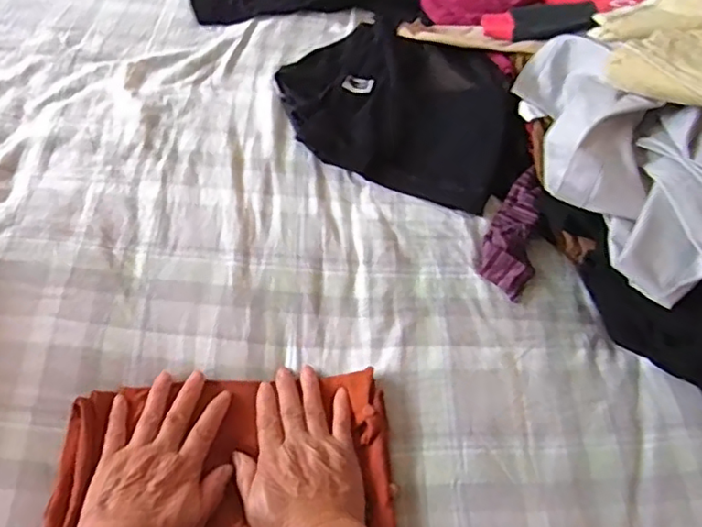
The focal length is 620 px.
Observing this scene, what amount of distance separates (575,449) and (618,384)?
0.088 m

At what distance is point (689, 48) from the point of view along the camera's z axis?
0.608 meters

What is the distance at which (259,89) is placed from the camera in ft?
2.673

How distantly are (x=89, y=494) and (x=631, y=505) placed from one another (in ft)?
1.483

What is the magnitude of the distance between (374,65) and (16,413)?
0.576m

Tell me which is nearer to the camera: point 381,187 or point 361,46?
point 381,187

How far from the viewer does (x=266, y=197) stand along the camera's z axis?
694 mm

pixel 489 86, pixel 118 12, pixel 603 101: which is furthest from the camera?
pixel 118 12

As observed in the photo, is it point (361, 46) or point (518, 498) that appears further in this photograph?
point (361, 46)

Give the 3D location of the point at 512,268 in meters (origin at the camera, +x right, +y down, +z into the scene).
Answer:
(0.170, 0.006, 0.647)

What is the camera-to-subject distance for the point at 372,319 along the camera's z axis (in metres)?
0.614

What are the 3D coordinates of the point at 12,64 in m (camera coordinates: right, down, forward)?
(-0.446, -0.262, 0.810)

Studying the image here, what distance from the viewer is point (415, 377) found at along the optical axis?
58.3 cm

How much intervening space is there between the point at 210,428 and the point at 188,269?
16.7 cm

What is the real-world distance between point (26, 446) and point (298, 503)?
232 mm

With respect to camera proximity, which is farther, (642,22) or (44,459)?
(642,22)

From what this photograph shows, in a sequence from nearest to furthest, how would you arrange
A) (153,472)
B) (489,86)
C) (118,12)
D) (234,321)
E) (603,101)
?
(153,472) < (234,321) < (603,101) < (489,86) < (118,12)

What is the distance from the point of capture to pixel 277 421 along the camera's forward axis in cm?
54.5

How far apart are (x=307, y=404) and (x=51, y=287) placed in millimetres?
270

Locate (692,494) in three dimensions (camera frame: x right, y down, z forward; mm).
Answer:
(302, 204, 547)

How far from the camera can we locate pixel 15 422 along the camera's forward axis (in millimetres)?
528

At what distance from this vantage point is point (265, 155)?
738 mm

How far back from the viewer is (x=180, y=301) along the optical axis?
1.988 ft
